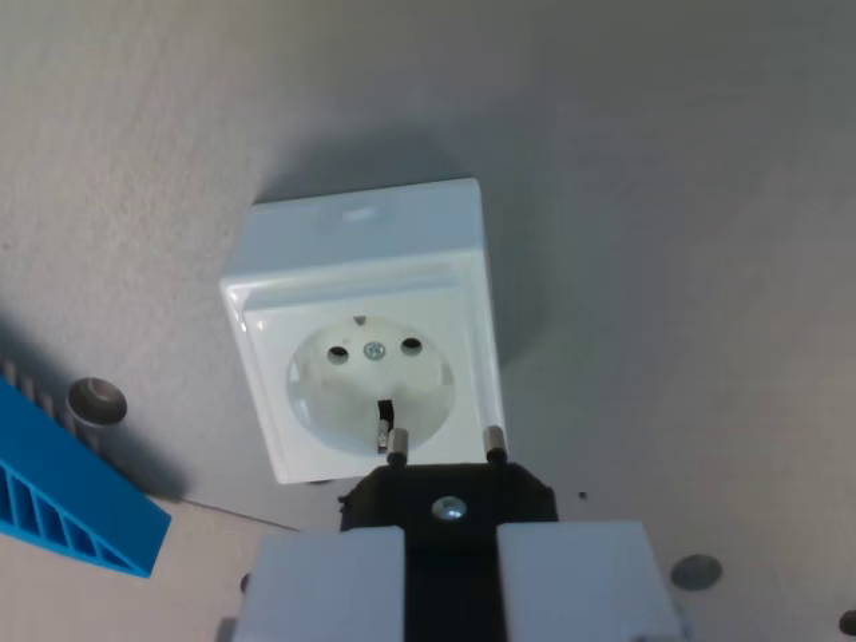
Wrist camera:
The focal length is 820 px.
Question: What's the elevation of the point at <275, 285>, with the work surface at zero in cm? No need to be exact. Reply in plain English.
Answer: The point at <275, 285> is 4 cm above the work surface.

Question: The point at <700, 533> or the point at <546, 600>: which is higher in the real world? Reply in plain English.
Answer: The one that's higher is the point at <546, 600>.

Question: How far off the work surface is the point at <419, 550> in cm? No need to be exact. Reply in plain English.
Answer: Relative to the work surface, the height of the point at <419, 550> is 13 cm.

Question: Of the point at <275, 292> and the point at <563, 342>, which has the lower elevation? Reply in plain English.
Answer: The one that's lower is the point at <563, 342>.

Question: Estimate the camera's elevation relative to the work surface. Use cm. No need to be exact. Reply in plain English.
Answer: The lens's height over the work surface is 21 cm.

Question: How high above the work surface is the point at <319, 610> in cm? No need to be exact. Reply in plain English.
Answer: Measured up from the work surface, the point at <319, 610> is at 14 cm.

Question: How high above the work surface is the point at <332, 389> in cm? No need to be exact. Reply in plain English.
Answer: Measured up from the work surface, the point at <332, 389> is at 3 cm.

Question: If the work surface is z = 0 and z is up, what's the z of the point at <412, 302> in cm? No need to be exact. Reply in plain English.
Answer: Measured up from the work surface, the point at <412, 302> is at 5 cm.

